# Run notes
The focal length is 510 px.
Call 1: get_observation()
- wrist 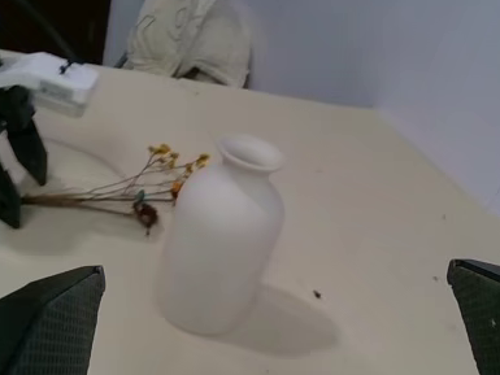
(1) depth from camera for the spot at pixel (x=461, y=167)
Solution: Maybe 32.7 inches.
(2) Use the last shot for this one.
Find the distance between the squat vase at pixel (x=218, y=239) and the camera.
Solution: 13.4 inches.
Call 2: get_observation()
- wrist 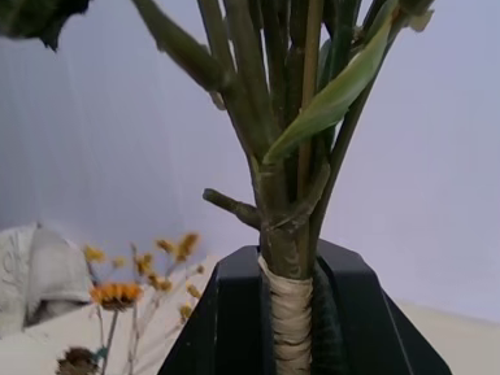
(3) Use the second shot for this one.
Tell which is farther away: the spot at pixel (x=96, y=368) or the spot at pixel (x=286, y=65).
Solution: The spot at pixel (x=96, y=368) is deeper.
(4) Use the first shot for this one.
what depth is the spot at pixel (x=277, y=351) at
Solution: Maybe 15.3 inches.
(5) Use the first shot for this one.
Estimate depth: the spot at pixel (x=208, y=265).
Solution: The depth is 13.7 inches.
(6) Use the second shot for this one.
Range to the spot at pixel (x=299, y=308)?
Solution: Around 3.0 inches.
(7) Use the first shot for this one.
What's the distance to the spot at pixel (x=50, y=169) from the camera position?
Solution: Approximately 19.3 inches.
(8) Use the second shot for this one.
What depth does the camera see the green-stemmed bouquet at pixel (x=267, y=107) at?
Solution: 2.8 inches.
